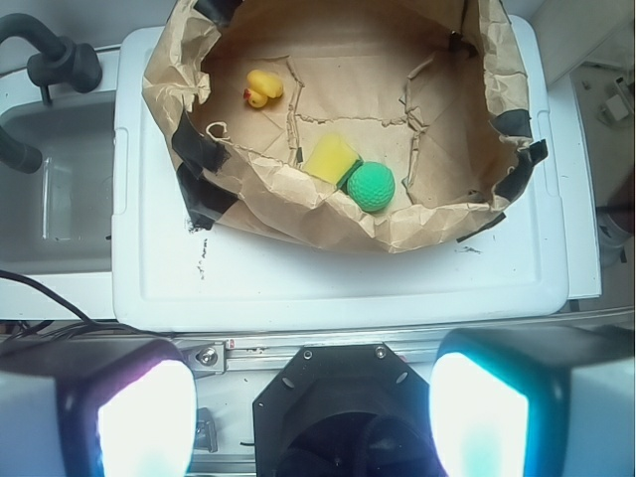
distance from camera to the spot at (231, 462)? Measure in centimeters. 27.6
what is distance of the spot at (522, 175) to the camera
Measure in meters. 0.171
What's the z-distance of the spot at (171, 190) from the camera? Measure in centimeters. 30.0
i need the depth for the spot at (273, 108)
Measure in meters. 0.301
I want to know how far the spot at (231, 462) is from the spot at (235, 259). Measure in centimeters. 17.8
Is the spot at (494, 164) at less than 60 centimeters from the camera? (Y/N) Y.
